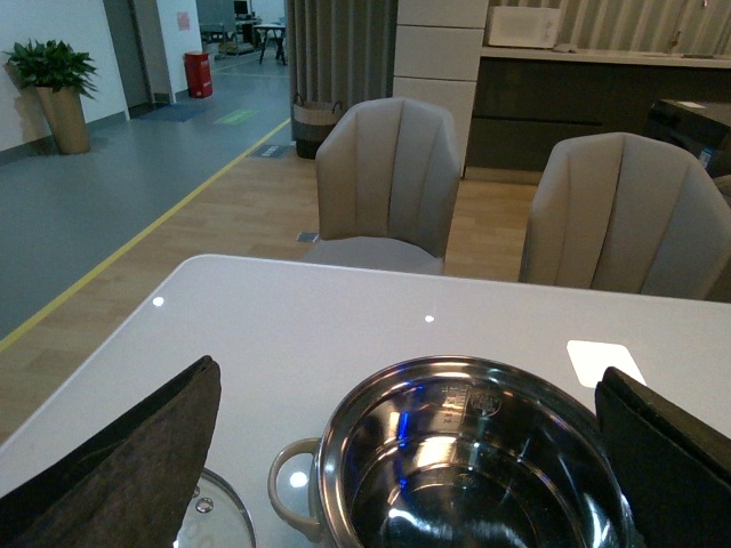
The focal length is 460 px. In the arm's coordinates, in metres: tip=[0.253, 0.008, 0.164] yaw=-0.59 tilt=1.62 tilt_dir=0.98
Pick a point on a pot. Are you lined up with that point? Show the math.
Pot: pixel (480, 468)
Where the gripper would land if lowered vertically: below the picture
Error right in the picture ≈ 0.112 m
Error up in the picture ≈ 0.222 m
Picture right, in the arm's axes = (cos(yaw), sin(yaw)) = (cos(-0.59), sin(-0.59)) = (0.831, -0.556)
Picture up, in the arm's axes = (-sin(yaw), cos(yaw)) = (0.556, 0.831)
Move = error right × picture right + error up × picture up = 0.112 × (0.831, -0.556) + 0.222 × (0.556, 0.831) = (0.217, 0.122) m
Target = tip + move = (0.253, 0.008) + (0.217, 0.122) = (0.470, 0.130) m
Distance to move = √(0.217² + 0.122²) = 0.249 m
Lined up (within 0.02 m)? 0.249 ≥ 0.02, so no
